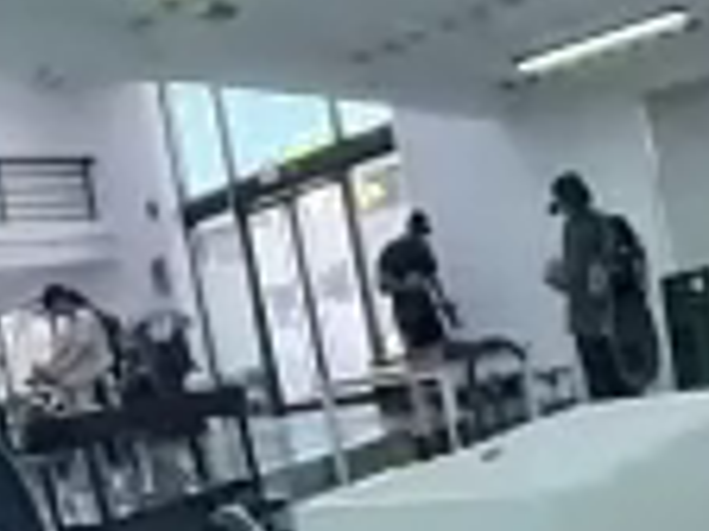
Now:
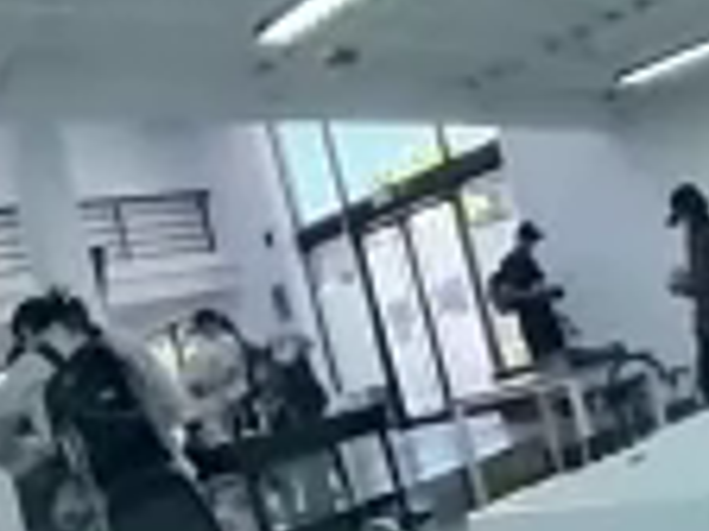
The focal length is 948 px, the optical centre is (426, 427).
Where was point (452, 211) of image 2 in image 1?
[341, 195]
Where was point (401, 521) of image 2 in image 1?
[253, 509]
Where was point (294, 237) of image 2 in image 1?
[178, 210]
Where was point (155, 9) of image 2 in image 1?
out of view
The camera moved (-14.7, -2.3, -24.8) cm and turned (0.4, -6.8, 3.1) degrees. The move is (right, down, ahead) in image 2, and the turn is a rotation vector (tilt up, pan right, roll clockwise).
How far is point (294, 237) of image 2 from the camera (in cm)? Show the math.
In image 1: (178, 210)
Lens distortion: too large to triangulate
Depth by eye ≈ 523.6 cm
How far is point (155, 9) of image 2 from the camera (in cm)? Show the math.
In image 1: out of view, so can't triangulate
Depth by eye ≈ 384.1 cm
